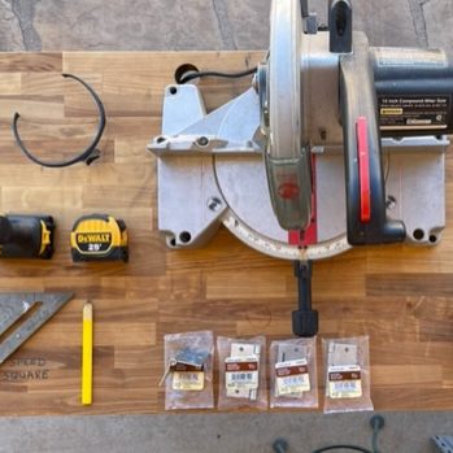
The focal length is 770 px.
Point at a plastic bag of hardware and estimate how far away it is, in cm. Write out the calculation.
Position in the image: (188, 370)
Edges: (187, 408), (191, 332)
Size in pixels = √((191 − 187)² + (408 − 332)²) = 76 px
Physical size ≈ 12.4 cm
Depth = focal length × physical size / size in pixels = 770 × 12.4 / 76 = 125.6 cm
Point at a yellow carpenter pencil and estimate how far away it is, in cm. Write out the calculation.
Position in the image: (87, 355)
Edges: (86, 405), (88, 301)
Size in pixels = √((88 − 86)² + (405 − 301)²) = 104 px
Physical size ≈ 17.2 cm
Depth = focal length × physical size / size in pixels = 770 × 17.2 / 104 = 127.3 cm
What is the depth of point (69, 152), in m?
1.305
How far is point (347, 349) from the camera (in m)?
1.279
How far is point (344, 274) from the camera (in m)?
1.294
